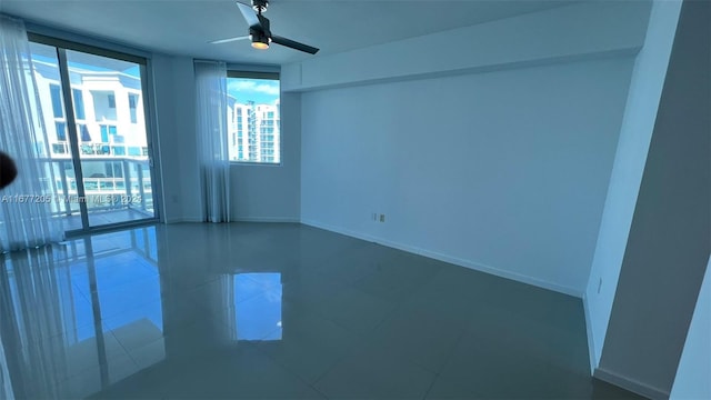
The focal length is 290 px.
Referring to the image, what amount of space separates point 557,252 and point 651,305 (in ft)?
4.18

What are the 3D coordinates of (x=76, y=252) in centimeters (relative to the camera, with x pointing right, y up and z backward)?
(-316, -60, -330)

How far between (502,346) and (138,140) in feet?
17.0

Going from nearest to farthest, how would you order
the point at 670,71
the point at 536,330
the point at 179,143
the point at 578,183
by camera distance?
the point at 670,71, the point at 536,330, the point at 578,183, the point at 179,143

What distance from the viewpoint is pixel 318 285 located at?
2770 mm

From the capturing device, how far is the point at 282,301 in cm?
244

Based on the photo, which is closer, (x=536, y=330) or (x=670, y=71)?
(x=670, y=71)

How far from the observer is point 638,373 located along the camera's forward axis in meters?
1.62

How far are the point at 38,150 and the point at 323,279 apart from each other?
349 cm

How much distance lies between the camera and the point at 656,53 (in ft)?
5.41

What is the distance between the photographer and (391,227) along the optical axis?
3.89 meters

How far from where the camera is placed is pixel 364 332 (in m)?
2.08

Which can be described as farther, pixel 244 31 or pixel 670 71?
pixel 244 31

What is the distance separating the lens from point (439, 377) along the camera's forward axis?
1.70 m

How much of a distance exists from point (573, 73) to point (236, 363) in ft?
11.2

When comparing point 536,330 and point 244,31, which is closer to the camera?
point 536,330

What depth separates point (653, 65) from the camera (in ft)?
5.41

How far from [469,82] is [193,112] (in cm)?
393

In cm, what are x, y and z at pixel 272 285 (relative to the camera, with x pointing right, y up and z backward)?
(-77, -79, -272)

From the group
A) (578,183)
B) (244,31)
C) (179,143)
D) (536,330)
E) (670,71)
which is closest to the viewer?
(670,71)

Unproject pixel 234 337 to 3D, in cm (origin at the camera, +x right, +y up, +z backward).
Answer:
(-82, -93, -198)

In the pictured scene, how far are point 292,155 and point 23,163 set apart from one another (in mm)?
3031

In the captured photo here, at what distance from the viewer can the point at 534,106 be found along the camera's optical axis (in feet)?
8.98
